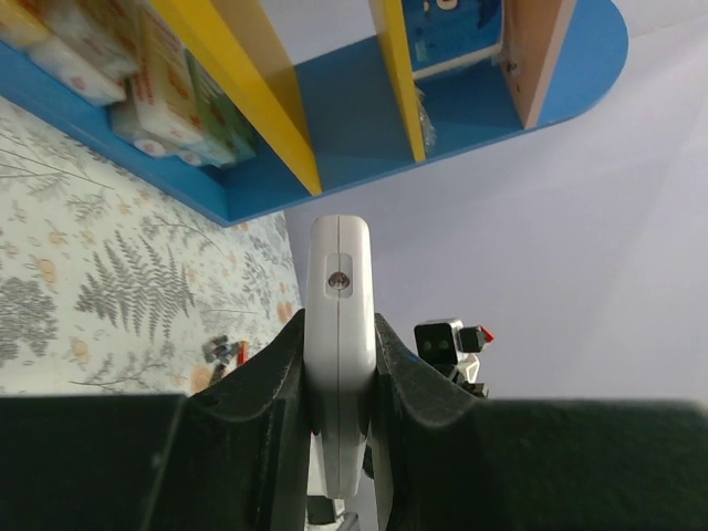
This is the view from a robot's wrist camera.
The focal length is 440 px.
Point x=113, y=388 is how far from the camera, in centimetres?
roughly 31.8 cm

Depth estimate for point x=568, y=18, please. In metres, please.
roughly 0.344 m

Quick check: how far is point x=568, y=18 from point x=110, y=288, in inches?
roughly 16.8 in

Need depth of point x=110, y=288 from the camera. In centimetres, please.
roughly 34.3 cm

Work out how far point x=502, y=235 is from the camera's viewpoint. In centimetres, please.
roughly 81.0 cm

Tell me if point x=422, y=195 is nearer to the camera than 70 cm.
no

